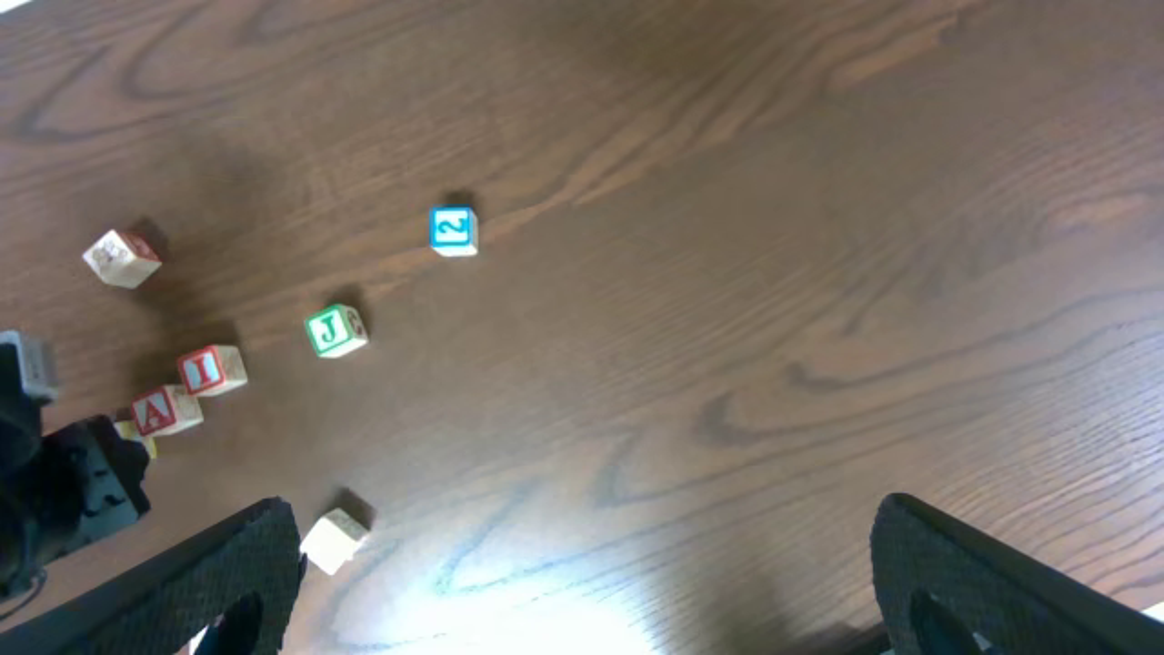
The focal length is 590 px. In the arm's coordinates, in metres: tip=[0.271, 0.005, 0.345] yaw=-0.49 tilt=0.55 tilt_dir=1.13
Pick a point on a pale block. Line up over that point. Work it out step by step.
Pale block: pixel (168, 412)
Where the gripper would land: (591, 425)
Gap right in the picture: about -0.307 m
Gap up in the picture: about 0.008 m
Picture right, in the arm's axes = (cos(yaw), sin(yaw)) = (cos(-0.49), sin(-0.49)) = (0.882, -0.471)
Picture up, in the arm's axes = (-sin(yaw), cos(yaw)) = (0.471, 0.882)
Move = gap right * picture right + gap up * picture up = -0.307 * (0.882, -0.471) + 0.008 * (0.471, 0.882) = (-0.267, 0.152) m
Target = tip + move = (0.271, 0.005) + (-0.267, 0.152) = (0.004, 0.157) m
Length of the move = sqrt((-0.267)^2 + 0.152^2) = 0.307 m
Lined up before moving (within 0.02 m)? 0.307 >= 0.02, so no
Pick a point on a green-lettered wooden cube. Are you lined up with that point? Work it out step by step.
Green-lettered wooden cube: pixel (337, 333)
Where the gripper would land: (591, 425)
Gap right in the picture: about -0.185 m
Gap up in the picture: about 0.066 m
Picture right, in the arm's axes = (cos(yaw), sin(yaw)) = (cos(-0.49), sin(-0.49)) = (0.882, -0.471)
Picture up, in the arm's axes = (-sin(yaw), cos(yaw)) = (0.471, 0.882)
Move = gap right * picture right + gap up * picture up = -0.185 * (0.882, -0.471) + 0.066 * (0.471, 0.882) = (-0.132, 0.145) m
Target = tip + move = (0.271, 0.005) + (-0.132, 0.145) = (0.139, 0.150) m
Length of the move = sqrt((-0.132)^2 + 0.145^2) = 0.196 m
Lined up (within 0.02 m)? 0.196 >= 0.02, so no
